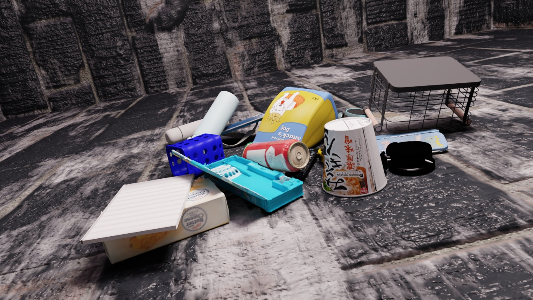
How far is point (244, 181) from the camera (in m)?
0.714
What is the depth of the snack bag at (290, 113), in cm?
101.0
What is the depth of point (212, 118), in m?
1.040
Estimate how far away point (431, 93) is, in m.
0.883
